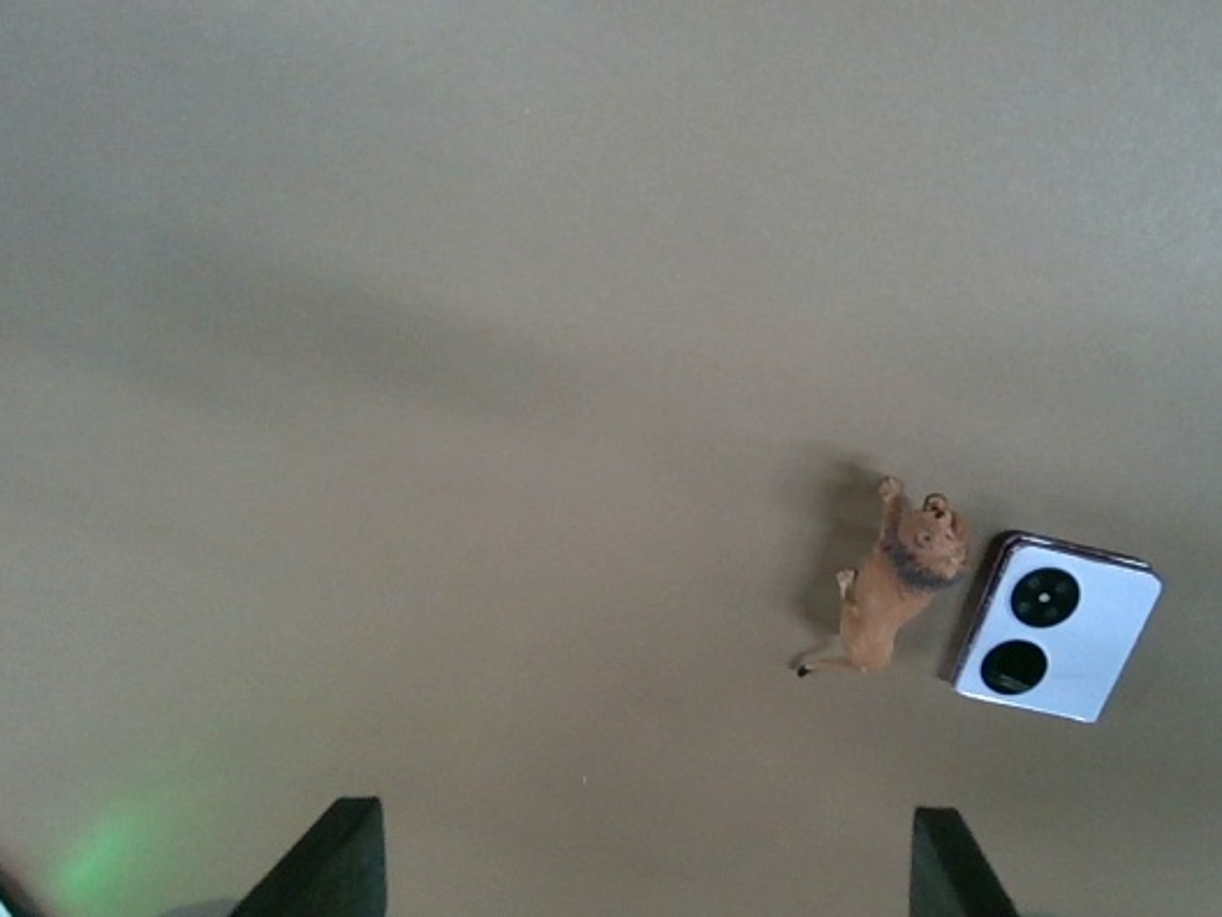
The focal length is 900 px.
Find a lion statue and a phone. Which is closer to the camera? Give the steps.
Lion statue: pixel (894, 591), depth: about 37.7 cm
Phone: pixel (1061, 628), depth: about 42.0 cm
Depths: 37.7 < 42.0
Answer: lion statue
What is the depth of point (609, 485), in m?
0.42
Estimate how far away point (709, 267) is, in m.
0.38
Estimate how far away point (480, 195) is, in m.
0.37
